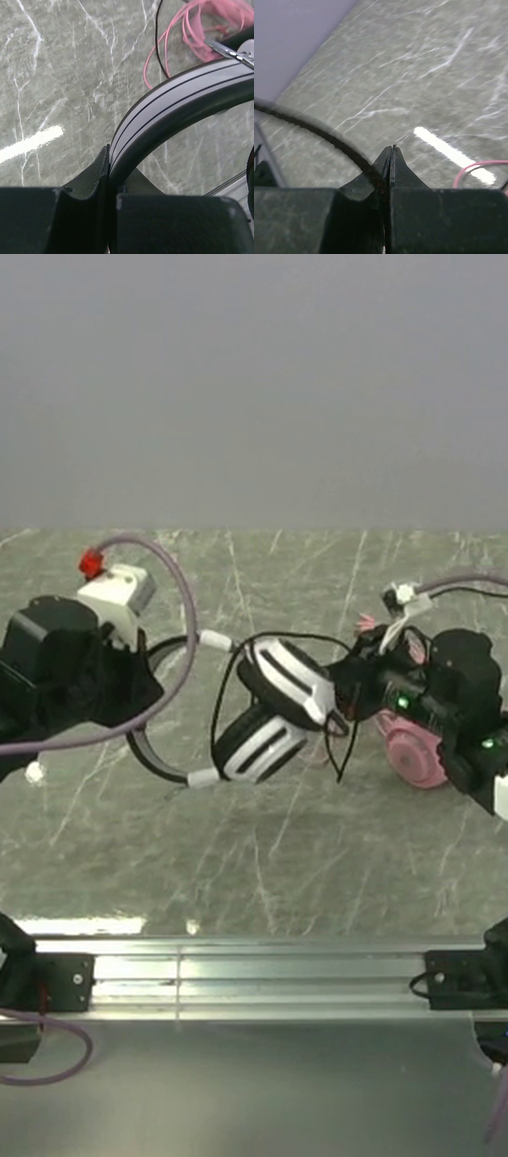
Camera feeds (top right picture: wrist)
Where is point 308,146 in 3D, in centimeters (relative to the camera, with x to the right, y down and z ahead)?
(-18.1, 5.0, 54.2)

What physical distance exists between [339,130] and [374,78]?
0.152m

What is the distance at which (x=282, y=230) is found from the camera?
32 millimetres

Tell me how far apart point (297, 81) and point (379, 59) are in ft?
1.069

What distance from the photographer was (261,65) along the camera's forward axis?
2.199 ft

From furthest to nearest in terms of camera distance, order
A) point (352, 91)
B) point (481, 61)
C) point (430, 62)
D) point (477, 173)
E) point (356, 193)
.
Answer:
point (352, 91) → point (430, 62) → point (481, 61) → point (477, 173) → point (356, 193)

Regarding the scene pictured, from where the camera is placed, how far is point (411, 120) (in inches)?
16.04

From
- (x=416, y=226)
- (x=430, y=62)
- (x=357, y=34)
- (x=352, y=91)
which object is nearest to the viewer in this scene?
(x=416, y=226)

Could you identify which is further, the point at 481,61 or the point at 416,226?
the point at 481,61

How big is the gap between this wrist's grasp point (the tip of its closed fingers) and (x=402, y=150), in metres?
0.247

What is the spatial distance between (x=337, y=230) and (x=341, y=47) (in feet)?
2.237

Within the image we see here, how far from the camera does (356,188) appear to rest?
0.255 feet

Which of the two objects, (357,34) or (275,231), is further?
(357,34)

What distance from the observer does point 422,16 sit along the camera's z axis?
0.515m

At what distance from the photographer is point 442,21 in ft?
1.550

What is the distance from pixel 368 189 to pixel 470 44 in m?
0.425

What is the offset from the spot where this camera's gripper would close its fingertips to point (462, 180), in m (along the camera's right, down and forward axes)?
(0.119, 0.065, 0.165)

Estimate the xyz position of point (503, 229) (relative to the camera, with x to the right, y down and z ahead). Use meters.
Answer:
(0.018, 0.015, 0.028)

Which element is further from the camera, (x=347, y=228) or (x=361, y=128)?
(x=361, y=128)

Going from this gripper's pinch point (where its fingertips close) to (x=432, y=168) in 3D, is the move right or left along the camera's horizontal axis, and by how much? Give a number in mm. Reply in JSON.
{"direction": "right", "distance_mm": 80}

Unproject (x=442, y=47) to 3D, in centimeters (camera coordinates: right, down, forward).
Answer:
(13.3, -17.4, 44.2)

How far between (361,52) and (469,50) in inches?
11.98

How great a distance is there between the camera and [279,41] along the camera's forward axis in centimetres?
66.6

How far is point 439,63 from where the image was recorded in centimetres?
42.8

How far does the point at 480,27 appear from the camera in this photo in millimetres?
409

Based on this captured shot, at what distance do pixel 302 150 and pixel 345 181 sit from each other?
0.584 feet

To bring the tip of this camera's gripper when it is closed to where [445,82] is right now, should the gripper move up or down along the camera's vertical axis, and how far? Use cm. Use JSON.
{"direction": "up", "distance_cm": 10.5}
